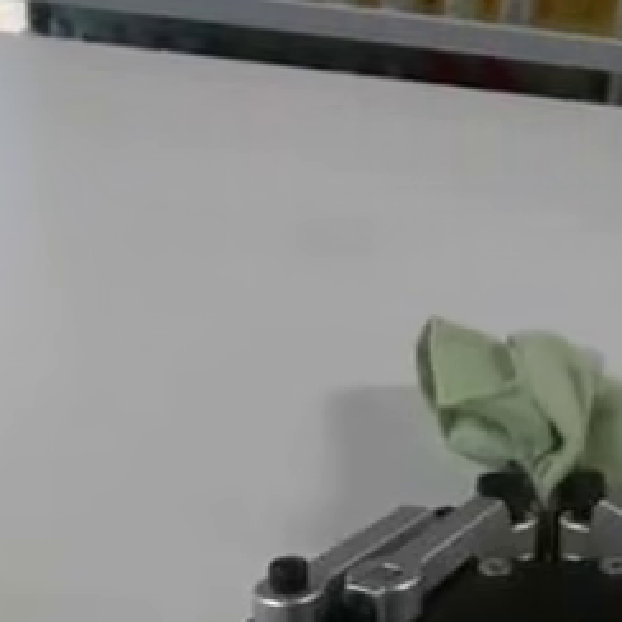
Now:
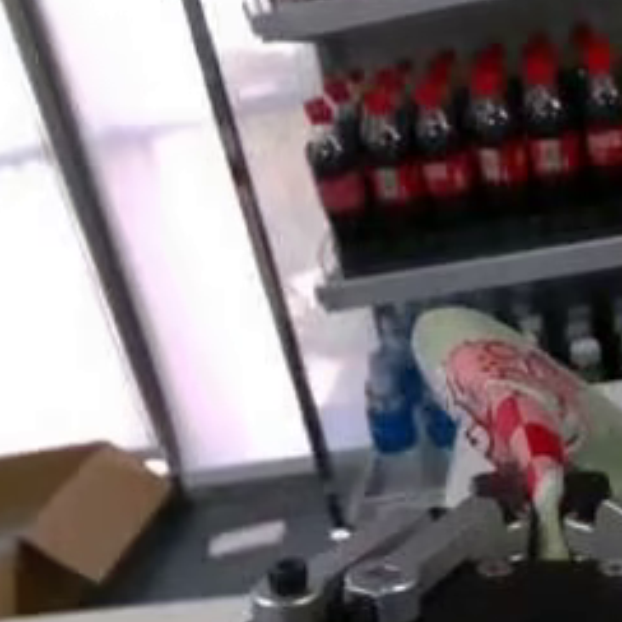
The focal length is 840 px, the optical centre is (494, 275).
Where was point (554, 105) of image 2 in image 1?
out of view
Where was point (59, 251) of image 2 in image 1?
out of view
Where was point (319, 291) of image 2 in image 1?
out of view
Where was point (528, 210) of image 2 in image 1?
out of view
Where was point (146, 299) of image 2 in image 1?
out of view
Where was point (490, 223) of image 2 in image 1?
out of view
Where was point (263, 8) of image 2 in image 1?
out of view
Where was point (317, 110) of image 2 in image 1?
out of view
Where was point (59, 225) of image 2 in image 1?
out of view
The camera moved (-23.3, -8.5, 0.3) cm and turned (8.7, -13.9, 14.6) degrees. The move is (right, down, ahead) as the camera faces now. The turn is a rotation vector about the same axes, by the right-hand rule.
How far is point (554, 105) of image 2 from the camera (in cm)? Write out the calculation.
Match in image 1: out of view, so can't triangulate
Depth ~ 105.3 cm
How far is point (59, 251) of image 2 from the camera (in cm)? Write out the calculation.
Match in image 1: out of view, so can't triangulate
Depth ~ 186.0 cm
